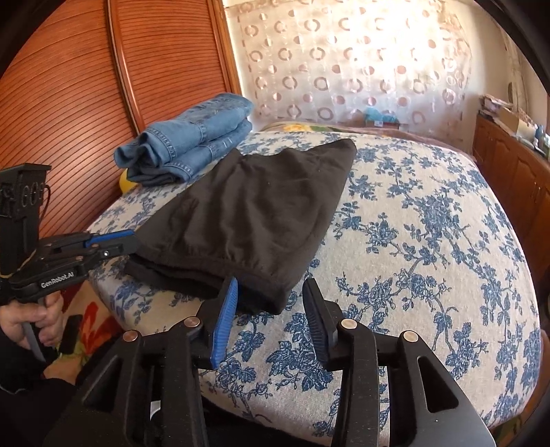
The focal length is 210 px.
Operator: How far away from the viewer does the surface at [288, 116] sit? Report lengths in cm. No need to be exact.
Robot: About 202 cm from the camera.
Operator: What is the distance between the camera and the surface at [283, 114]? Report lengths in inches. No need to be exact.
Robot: Roughly 80 in.
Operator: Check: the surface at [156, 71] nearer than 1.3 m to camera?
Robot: Yes.
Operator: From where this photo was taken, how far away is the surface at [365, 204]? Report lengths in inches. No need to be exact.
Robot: 9 in, roughly.
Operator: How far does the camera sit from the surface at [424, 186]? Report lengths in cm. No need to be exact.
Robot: Somewhere near 23 cm.
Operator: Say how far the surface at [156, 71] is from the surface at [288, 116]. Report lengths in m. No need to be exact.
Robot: I get 1.58 m.
